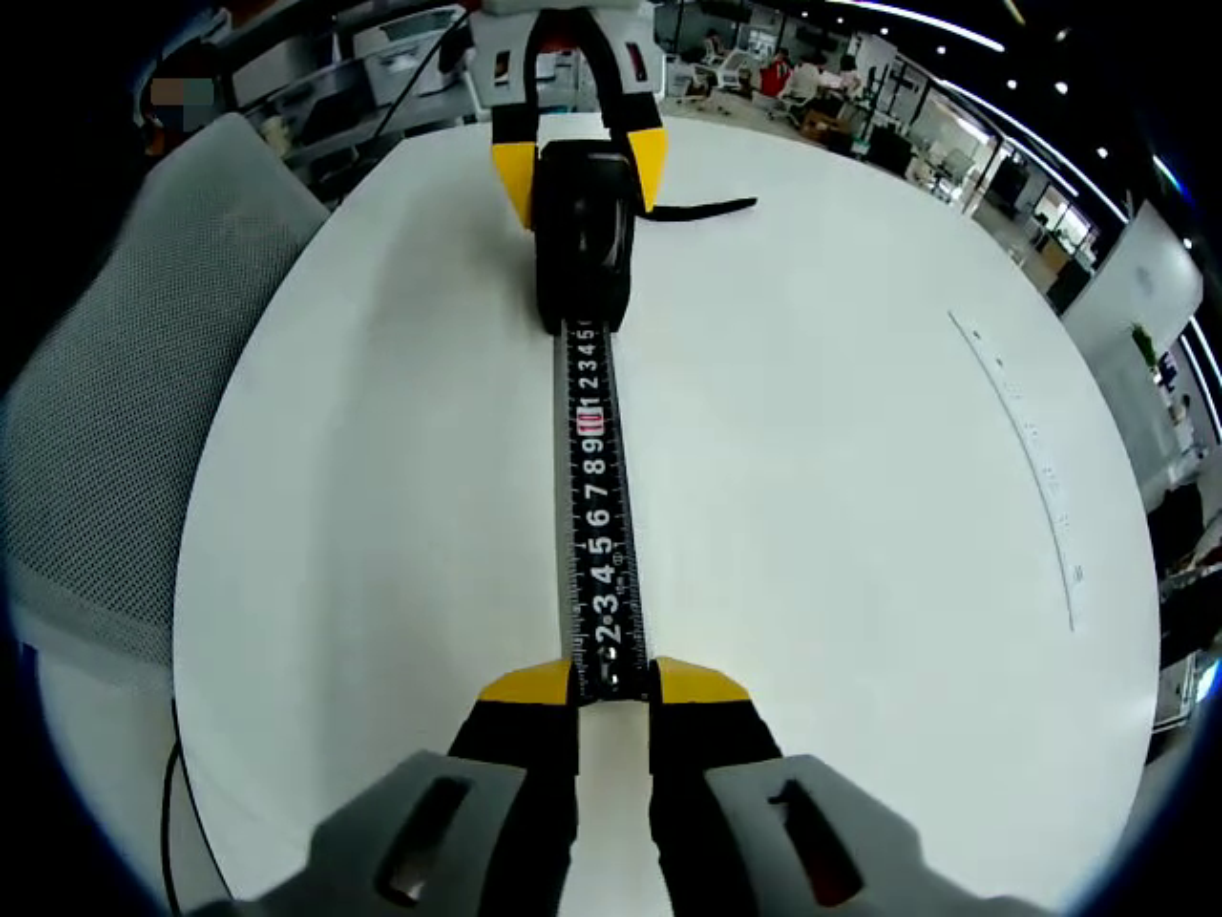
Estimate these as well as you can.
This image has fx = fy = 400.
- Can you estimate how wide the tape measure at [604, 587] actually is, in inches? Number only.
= 0.8
